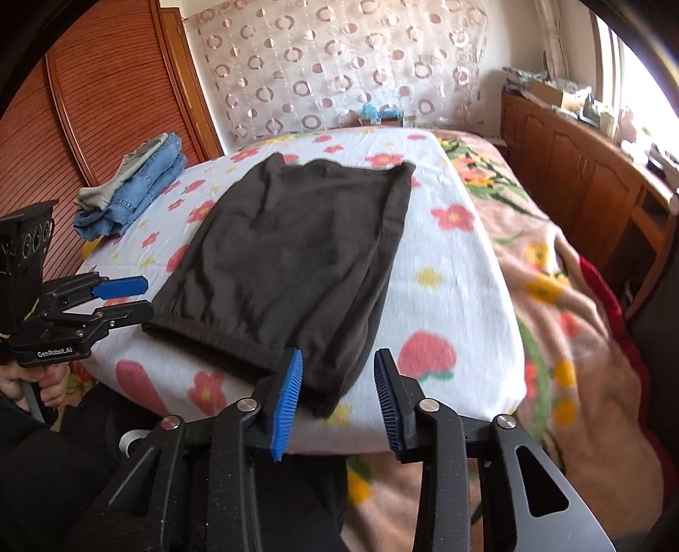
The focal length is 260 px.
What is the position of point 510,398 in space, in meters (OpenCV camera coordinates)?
(0.091, 0.056, 0.110)

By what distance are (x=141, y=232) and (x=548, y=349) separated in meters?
0.694

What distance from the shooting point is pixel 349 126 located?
1.719 meters

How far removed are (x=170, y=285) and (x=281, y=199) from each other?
0.463 feet

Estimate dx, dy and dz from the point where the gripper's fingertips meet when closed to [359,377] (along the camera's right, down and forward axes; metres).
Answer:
(0.010, 0.009, 0.007)

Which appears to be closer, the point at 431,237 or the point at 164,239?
the point at 431,237

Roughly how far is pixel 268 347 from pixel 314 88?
2048mm

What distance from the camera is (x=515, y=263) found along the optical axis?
0.454 metres

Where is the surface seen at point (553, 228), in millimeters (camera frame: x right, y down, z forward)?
(575, -171, 515)

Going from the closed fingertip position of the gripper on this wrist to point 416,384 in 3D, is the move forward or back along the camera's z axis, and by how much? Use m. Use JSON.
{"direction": "back", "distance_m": 0.040}

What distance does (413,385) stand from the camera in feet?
0.290

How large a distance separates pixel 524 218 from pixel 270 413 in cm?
75.2

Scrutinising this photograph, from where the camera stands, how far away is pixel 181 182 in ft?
1.363

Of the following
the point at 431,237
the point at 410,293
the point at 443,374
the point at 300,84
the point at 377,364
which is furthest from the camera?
the point at 300,84

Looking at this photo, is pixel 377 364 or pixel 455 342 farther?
pixel 455 342

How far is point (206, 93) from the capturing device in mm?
1533

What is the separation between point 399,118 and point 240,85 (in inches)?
49.94

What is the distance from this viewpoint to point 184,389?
0.474 ft

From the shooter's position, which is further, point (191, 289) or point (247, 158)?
point (247, 158)

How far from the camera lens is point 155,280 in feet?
0.744

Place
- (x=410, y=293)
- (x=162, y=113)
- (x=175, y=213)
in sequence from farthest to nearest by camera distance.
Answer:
(x=162, y=113) → (x=175, y=213) → (x=410, y=293)

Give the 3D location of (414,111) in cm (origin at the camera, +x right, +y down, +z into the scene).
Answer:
(55.3, -130.8, 152.4)

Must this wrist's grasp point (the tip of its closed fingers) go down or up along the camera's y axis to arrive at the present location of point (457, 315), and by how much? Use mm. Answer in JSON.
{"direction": "up", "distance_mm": 22}

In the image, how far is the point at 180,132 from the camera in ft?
3.152

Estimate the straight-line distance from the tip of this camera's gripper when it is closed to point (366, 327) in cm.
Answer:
3.1

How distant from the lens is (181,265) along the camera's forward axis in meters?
0.219

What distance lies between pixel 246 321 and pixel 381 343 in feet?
0.289
